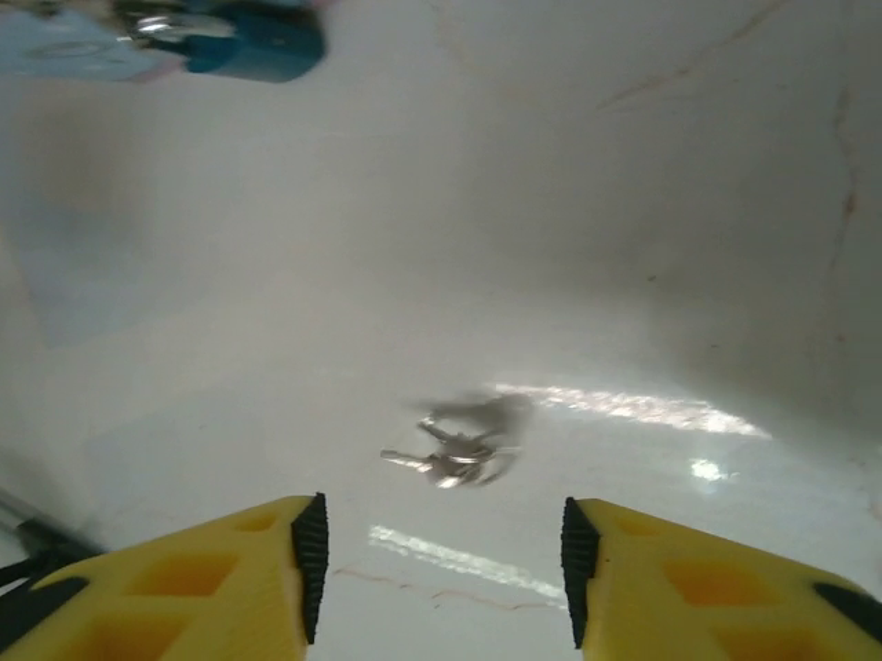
What left-right shift would put the TCP in line with the key at (448, 462)? Answer: right: 0.1cm
Along the approach vector, what's the offset from the TCP to the key at (448, 462)? Answer: 5.6cm
